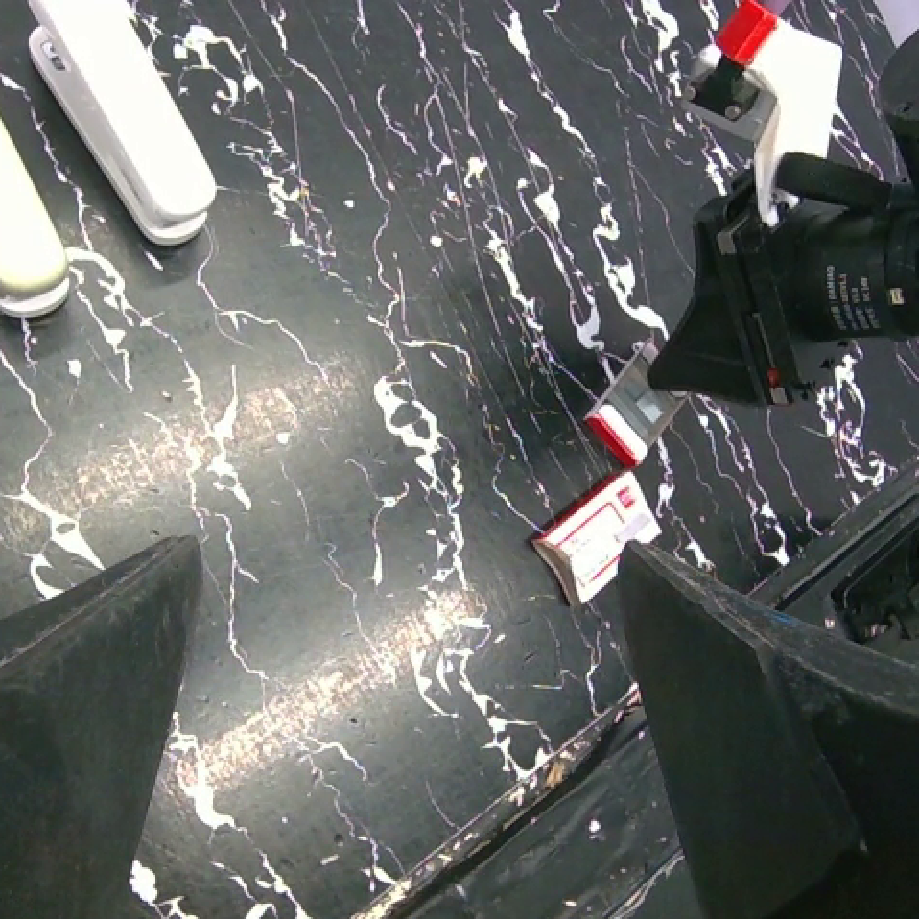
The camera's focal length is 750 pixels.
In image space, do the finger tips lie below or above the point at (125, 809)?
above
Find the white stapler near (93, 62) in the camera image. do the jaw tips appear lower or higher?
lower
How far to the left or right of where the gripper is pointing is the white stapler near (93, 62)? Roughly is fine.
left by 0.12 metres
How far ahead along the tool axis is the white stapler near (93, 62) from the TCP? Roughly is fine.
0.22 metres
